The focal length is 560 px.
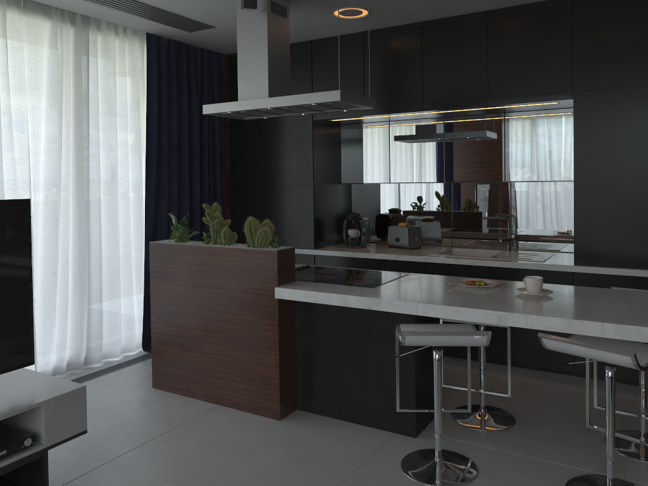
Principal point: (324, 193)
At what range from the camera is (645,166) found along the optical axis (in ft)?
11.5

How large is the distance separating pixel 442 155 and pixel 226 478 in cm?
304

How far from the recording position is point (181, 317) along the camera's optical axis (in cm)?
353

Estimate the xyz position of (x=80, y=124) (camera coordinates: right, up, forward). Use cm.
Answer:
(-176, 49, 404)

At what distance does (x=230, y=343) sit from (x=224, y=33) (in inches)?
98.8

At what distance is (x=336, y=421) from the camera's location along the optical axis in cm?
314

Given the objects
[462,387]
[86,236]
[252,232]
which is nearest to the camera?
[462,387]

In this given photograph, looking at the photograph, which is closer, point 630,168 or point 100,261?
point 630,168

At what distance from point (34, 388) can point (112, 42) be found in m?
2.77

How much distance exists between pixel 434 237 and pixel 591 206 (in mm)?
1521

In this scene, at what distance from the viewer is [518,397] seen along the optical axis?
11.3ft

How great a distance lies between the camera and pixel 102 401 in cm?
346

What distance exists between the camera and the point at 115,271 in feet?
14.0

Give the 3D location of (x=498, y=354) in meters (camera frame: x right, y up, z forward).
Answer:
(1.26, -1.16, 4.01)

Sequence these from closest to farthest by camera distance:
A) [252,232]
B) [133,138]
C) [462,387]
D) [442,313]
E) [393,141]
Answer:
[442,313] → [462,387] → [252,232] → [133,138] → [393,141]

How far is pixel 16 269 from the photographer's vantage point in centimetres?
230

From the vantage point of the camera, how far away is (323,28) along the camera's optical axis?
4426 mm

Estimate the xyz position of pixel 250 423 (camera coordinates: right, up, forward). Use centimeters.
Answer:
(-41, -129, 313)

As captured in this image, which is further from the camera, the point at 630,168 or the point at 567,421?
the point at 630,168

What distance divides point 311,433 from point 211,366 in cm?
78

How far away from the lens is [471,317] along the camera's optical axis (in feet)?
8.32

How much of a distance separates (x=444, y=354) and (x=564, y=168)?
167 cm

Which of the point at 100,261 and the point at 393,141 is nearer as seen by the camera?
the point at 100,261
